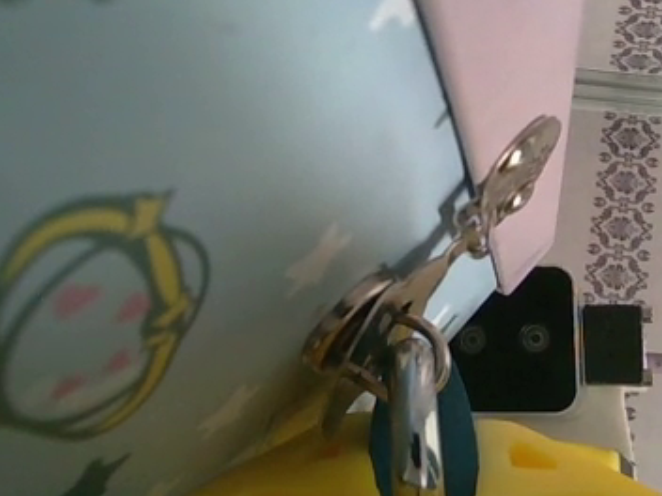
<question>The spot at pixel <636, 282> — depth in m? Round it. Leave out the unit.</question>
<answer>0.80</answer>
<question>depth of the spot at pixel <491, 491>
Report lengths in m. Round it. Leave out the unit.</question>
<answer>0.07</answer>
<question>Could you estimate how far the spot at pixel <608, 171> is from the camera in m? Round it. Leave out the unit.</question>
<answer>0.86</answer>
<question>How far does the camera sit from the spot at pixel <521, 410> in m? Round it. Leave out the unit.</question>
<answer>0.20</answer>
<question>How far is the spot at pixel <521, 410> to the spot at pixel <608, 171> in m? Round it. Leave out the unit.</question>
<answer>0.73</answer>
